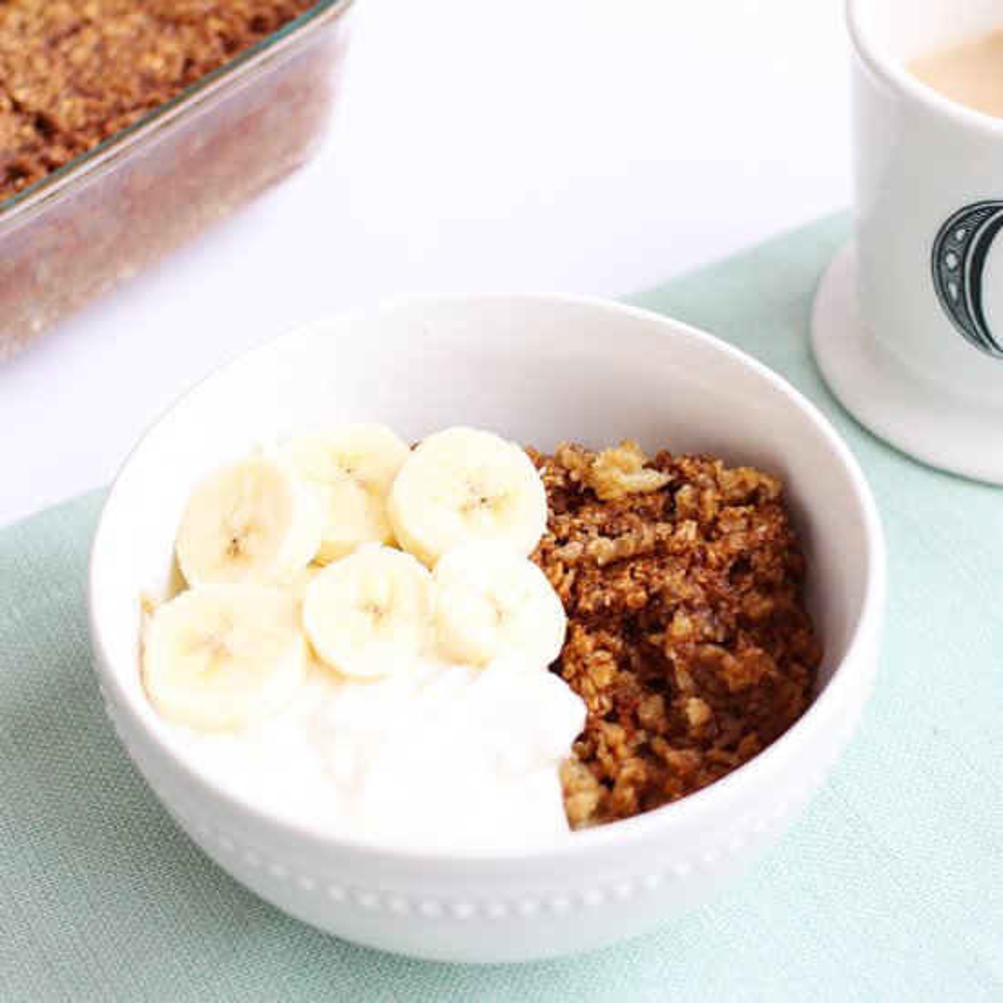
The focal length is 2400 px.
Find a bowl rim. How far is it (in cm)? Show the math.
Position in the image: (564, 839)
Endpoints: (93, 653), (881, 582)
Apparent size = √((881 − 93)² + (653 − 582)²) = 791 px
Real size ≈ 13.6 cm
Depth = focal length × real size ÷ apparent size = 2400 × 13.6 ÷ 791 = 41.3 cm
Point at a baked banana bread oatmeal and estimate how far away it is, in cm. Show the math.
Position in the image: (672, 620)
Endpoints: (664, 453), (679, 796)
Apparent size = √((679 − 664)² + (796 − 453)²) = 343 px
Real size ≈ 6.8 cm
Depth = focal length × real size ÷ apparent size = 2400 × 6.8 ÷ 343 = 47.6 cm
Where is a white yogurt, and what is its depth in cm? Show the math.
Position in the image: (407, 754)
Endpoints: (188, 757), (568, 754)
Apparent size = √((568 − 188)² + (757 − 754)²) = 380 px
Real size ≈ 6.9 cm
Depth = focal length × real size ÷ apparent size = 2400 × 6.9 ÷ 380 = 43.6 cm
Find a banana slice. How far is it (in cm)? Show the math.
Position in the image: (225, 655)
Endpoints: (143, 682), (301, 630)
Apparent size = √((301 − 143)² + (682 − 630)²) = 166 px
Real size ≈ 3.1 cm
Depth = focal length × real size ÷ apparent size = 2400 × 3.1 ÷ 166 = 44.8 cm
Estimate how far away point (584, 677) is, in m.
0.464
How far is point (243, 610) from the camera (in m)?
0.462
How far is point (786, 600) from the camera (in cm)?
48.6
